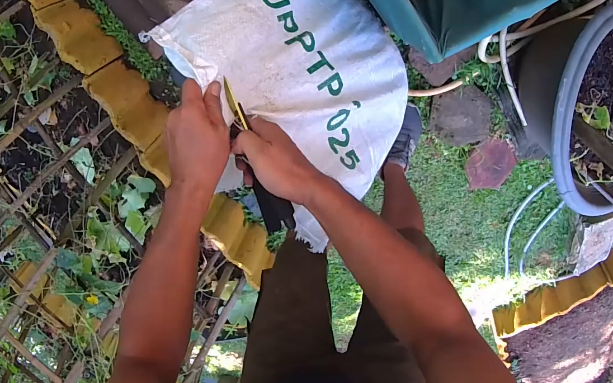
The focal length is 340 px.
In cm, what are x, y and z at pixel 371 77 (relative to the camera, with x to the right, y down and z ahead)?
(11.7, -19.7, 57.2)

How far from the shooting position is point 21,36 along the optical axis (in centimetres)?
88.8

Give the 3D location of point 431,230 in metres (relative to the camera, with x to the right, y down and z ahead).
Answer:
(0.491, 0.156, 1.281)

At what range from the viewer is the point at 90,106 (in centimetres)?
102.2

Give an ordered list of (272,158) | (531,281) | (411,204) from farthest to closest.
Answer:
(531,281) > (411,204) > (272,158)

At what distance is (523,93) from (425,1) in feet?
1.45

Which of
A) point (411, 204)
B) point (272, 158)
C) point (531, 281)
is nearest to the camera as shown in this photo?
point (272, 158)

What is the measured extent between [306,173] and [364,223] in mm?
82

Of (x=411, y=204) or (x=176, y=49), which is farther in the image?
(x=411, y=204)

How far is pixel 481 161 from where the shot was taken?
1012mm

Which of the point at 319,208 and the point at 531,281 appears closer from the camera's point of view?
the point at 319,208

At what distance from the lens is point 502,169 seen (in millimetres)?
1026

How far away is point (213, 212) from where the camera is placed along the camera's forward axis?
1197mm

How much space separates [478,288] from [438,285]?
138.6cm

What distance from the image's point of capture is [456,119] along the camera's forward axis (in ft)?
3.07

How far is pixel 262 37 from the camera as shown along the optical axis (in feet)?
1.39

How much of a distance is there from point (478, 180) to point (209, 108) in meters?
0.98

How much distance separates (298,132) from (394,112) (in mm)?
254

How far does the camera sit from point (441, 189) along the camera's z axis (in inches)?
46.01

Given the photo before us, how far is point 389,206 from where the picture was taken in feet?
2.81

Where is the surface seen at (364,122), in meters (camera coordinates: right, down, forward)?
(0.107, -0.125, 0.612)

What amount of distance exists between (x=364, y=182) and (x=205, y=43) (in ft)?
1.19
